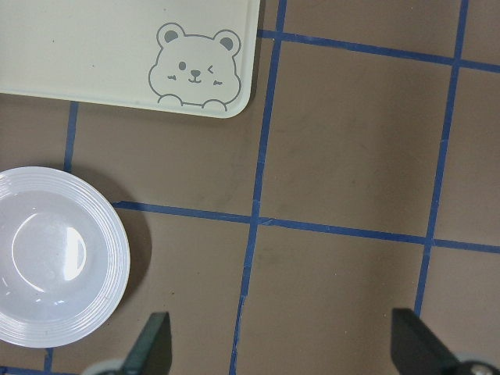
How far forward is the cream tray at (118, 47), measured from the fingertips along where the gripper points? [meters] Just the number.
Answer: 0.316
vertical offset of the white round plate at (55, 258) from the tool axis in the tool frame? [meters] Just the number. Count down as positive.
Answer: 0.063
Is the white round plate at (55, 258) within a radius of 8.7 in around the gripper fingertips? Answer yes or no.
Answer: No.
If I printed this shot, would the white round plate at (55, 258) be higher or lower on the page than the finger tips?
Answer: Higher.
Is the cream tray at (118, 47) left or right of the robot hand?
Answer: left
